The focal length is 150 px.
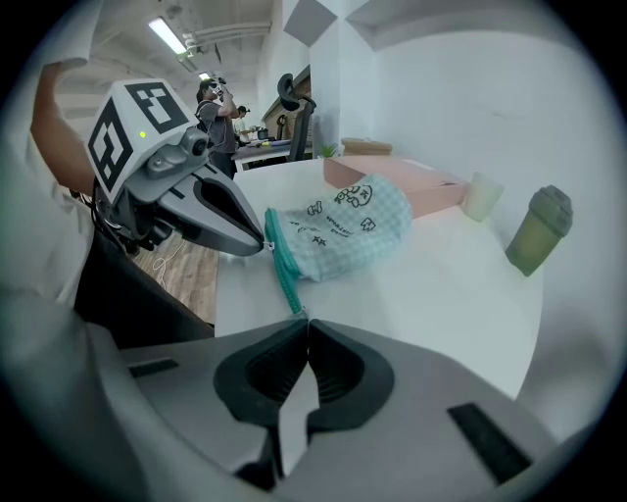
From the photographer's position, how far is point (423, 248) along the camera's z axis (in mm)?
181

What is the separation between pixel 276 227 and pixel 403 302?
16.5cm

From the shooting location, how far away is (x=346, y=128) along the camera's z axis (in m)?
0.60

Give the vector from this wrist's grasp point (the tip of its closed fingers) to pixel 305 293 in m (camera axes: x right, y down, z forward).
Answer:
(-0.001, -0.008, 0.036)

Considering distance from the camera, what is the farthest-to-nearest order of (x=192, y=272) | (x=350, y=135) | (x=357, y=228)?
(x=192, y=272), (x=350, y=135), (x=357, y=228)

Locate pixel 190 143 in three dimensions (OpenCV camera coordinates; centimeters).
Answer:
(-11.3, -9.6, 9.5)

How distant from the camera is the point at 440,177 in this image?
0.24 meters

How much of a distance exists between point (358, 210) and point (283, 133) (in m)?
2.55

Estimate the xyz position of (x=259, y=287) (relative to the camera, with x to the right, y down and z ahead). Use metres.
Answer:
(-0.057, 0.042, 0.148)

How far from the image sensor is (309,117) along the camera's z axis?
58.0cm

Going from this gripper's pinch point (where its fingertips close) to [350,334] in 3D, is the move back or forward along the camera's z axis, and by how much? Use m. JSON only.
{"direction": "back", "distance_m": 0.026}

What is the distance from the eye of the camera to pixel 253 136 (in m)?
2.51

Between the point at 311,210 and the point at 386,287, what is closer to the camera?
the point at 386,287

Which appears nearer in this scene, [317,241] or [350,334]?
[350,334]

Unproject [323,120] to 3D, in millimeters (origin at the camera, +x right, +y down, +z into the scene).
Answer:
(61, -730, 689)

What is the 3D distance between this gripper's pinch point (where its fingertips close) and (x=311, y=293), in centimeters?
3.7

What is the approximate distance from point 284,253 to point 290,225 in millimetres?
51

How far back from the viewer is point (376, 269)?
16.0cm

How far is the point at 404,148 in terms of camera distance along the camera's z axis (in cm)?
51.0

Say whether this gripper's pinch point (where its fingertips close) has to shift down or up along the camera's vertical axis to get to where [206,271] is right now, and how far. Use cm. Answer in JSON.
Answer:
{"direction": "down", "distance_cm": 15.2}

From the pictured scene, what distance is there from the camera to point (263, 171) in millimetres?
484

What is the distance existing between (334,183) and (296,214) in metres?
0.18

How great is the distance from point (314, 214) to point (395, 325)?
0.527 ft

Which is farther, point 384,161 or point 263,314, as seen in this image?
point 384,161

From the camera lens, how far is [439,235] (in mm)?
200

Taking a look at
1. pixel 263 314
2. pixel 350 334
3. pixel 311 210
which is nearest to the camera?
pixel 350 334
